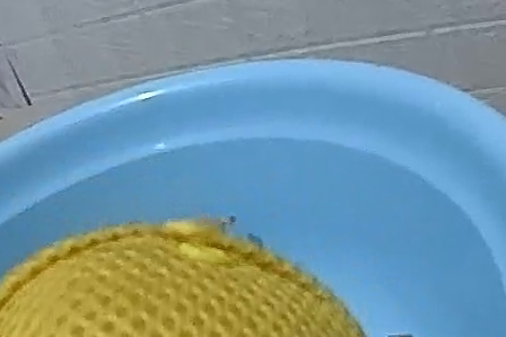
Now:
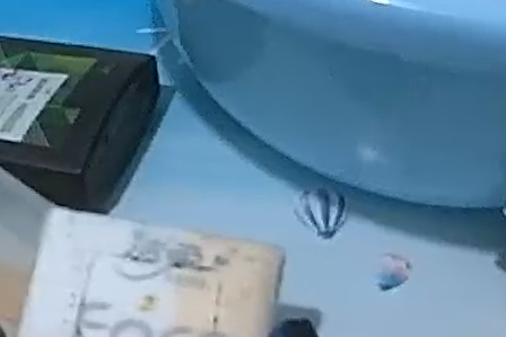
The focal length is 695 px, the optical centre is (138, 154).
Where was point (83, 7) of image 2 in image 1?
out of view
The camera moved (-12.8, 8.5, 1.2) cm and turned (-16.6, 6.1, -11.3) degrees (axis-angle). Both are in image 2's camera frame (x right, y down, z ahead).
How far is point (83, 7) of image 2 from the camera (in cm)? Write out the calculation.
Match in image 1: out of view, so can't triangulate
Depth by eye ≈ 29.2 cm
